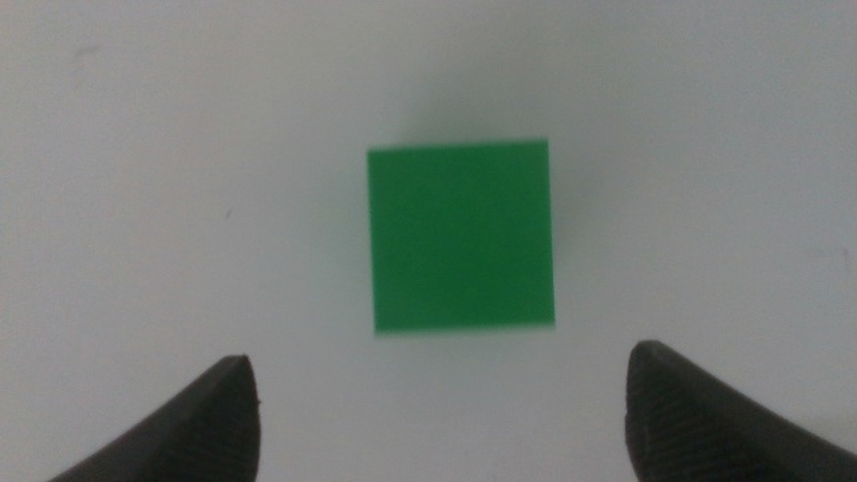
The hand-frame displacement from the fingertips to the green cube is 0.00 m right, 0.02 m up and 0.05 m forward.
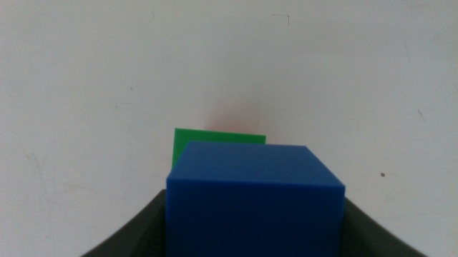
The hand-frame displacement from the fingertips to the blue cube is 0.00 m right, 0.02 m up and 0.02 m back.
